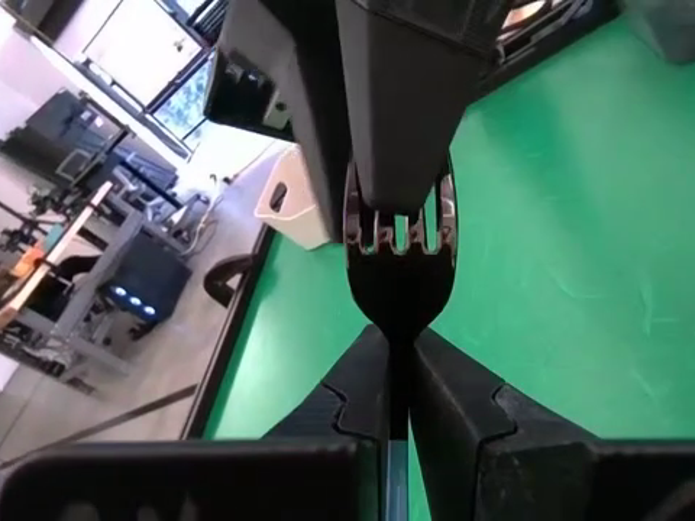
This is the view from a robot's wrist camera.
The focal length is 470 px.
What distance separates the fork seen at <403, 275> from the camera? Give it in mm. No need to be exact. 94
From this vantage point, how far off is the spot at pixel <87, 104>? Give it in mm. No need to be exact. 3876
Between the spot at pixel <585, 372> and the spot at pixel <510, 391>, which is at greater depth? spot at pixel <585, 372>
Could you figure out which of the spot at pixel <692, 74> and the spot at pixel <35, 301> is farther away? spot at pixel <35, 301>
In terms of distance from the camera, does the spot at pixel <623, 240> exceed the spot at pixel <26, 316>? No.
